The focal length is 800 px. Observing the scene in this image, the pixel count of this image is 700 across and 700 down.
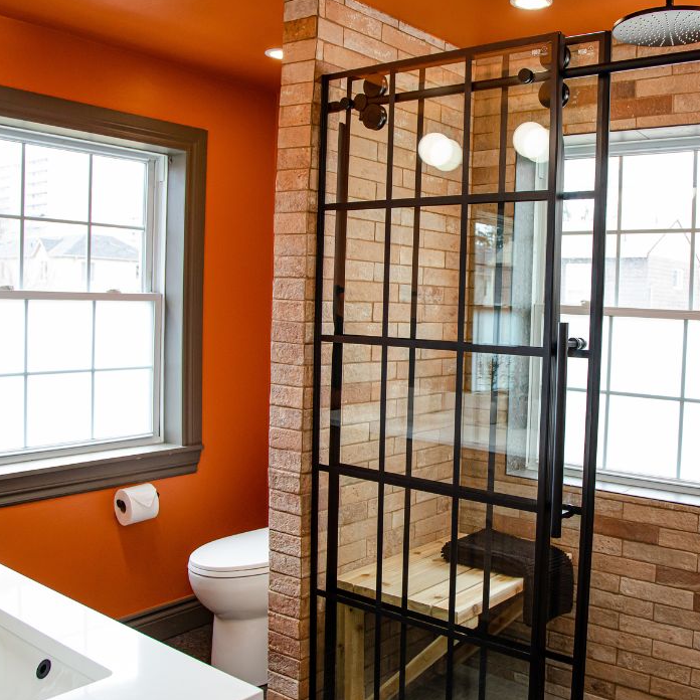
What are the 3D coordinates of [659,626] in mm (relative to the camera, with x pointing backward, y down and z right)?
(-2775, 957, 1073)

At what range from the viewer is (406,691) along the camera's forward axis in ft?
8.07

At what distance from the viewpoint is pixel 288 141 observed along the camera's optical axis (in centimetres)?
262

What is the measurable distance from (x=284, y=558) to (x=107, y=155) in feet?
6.18

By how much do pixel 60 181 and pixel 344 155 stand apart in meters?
1.37

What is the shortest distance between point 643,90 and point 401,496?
1671mm

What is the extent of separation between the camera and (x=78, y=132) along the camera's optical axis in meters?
3.18

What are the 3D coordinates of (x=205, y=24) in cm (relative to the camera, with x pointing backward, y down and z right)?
(-291, -119, -53)

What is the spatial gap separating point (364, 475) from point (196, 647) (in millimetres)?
1482

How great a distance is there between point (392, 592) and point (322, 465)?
456 millimetres

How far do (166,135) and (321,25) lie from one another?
3.80 ft

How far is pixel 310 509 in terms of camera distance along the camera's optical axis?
8.65 feet

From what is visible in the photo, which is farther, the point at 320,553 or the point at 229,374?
the point at 229,374

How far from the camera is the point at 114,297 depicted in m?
3.44

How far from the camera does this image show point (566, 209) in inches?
84.2

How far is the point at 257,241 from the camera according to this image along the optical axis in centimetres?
390

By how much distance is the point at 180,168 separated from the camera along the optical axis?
355 centimetres

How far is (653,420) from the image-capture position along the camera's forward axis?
2.94 m

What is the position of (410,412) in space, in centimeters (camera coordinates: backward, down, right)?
(-243, 19, 19)

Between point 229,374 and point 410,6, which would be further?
point 229,374

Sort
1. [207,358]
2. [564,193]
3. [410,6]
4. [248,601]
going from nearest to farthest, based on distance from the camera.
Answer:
[564,193] → [410,6] → [248,601] → [207,358]

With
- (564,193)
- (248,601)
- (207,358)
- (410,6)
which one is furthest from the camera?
(207,358)

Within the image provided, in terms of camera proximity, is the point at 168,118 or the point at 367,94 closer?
the point at 367,94
